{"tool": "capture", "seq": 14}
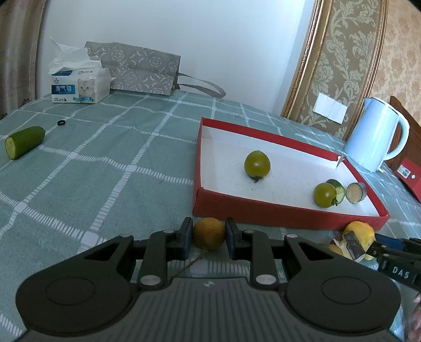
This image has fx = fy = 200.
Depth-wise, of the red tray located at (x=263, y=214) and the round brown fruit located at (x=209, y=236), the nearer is the round brown fruit.
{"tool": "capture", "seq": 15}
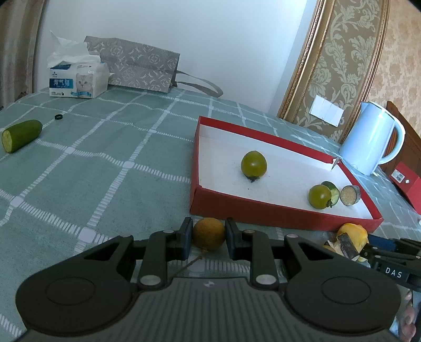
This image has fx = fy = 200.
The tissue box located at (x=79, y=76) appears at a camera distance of 31.2 centimetres.
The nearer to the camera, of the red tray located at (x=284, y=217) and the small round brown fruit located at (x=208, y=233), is the small round brown fruit.
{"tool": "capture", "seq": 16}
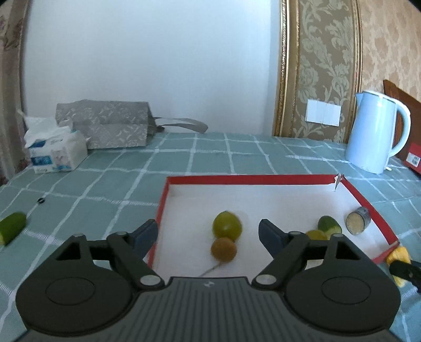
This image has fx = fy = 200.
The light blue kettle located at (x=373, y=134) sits 40.2 centimetres from the camera.
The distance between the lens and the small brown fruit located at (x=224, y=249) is 19.0 centimetres.
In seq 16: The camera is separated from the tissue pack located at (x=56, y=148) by 33.1 centimetres.
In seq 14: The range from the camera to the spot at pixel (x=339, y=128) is 74.2 centimetres.
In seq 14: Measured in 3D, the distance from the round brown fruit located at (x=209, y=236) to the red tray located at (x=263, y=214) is 7.2 centimetres.
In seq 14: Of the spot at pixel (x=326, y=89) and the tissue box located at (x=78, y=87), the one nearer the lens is the tissue box located at (x=78, y=87).
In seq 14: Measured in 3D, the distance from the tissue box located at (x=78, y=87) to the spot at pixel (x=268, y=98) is 70.6 centimetres.
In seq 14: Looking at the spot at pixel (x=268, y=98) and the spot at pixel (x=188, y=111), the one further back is the spot at pixel (x=268, y=98).
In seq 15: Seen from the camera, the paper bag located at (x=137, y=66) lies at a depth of 44.1 centimetres.
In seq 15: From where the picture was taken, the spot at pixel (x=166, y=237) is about 9.8 centimetres away.
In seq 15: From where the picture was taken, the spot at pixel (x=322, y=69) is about 61.3 centimetres away.
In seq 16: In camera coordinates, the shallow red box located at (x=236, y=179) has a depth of 31.0 centimetres.
